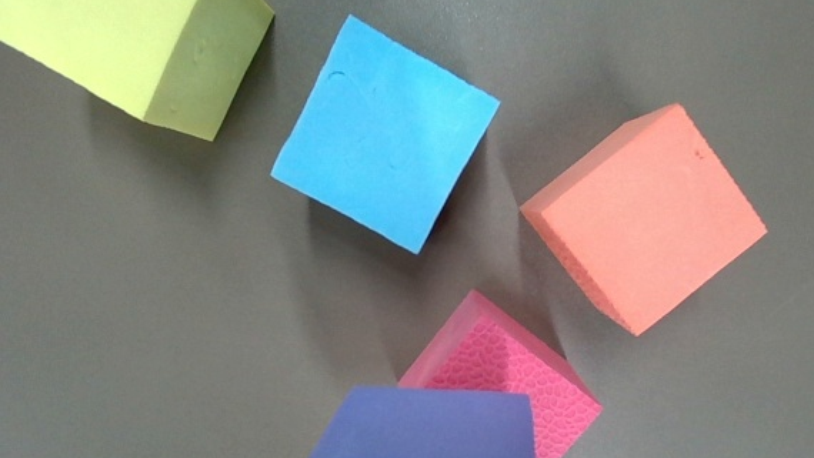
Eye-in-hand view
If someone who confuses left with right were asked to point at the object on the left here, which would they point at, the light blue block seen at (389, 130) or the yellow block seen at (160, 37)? the light blue block
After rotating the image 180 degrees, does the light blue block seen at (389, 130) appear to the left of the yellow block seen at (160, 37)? yes
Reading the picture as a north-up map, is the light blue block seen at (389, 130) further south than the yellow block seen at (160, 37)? yes
